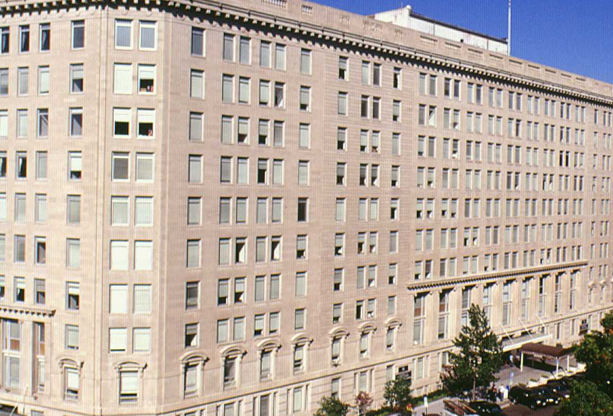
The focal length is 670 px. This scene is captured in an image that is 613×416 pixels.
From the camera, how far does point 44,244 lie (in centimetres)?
4727

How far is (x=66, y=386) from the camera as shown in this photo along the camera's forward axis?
46543mm

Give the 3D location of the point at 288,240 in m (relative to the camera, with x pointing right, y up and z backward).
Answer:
(-1.37, -2.49, -52.45)

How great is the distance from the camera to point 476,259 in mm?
69234

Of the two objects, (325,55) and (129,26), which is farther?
(325,55)

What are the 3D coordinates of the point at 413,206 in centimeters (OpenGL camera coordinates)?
(992, 17, -6215)

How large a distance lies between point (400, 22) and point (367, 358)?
105ft

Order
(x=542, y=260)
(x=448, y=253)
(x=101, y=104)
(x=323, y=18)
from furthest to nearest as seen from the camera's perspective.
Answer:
(x=542, y=260), (x=448, y=253), (x=323, y=18), (x=101, y=104)

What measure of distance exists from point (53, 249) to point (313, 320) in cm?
2046

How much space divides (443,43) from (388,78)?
837 centimetres

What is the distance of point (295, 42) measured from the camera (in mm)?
51895

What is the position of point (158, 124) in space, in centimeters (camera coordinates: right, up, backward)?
(-985, 554, -4498)

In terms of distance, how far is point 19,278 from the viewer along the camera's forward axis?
4797cm

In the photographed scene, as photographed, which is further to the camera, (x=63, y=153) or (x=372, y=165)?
(x=372, y=165)

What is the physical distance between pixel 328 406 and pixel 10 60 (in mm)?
33707

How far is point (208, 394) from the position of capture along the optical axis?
48.2 meters

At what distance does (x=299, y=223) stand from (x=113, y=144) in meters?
15.7

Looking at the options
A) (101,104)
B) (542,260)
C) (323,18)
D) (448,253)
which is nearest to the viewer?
(101,104)

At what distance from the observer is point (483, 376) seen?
57.8 meters

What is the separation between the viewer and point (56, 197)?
46264 millimetres

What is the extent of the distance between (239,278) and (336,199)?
11172 mm

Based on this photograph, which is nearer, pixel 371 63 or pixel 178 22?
pixel 178 22

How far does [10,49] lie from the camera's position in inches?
1876
